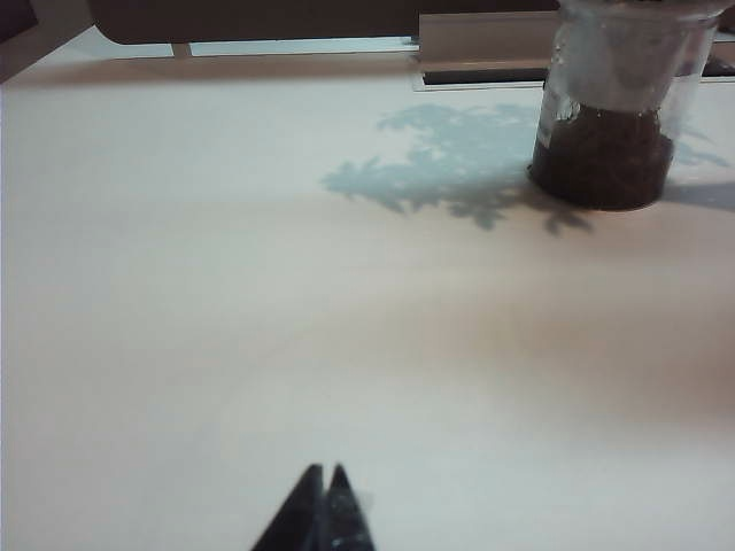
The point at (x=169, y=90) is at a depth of 63cm.
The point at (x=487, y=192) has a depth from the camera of 42cm.
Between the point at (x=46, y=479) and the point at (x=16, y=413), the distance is 5cm.
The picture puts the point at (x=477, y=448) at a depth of 24cm.
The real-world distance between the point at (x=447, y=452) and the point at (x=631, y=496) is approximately 8cm.
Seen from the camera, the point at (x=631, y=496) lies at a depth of 22cm.
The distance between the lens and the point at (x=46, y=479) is 23cm.
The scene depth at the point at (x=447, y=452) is 24cm.
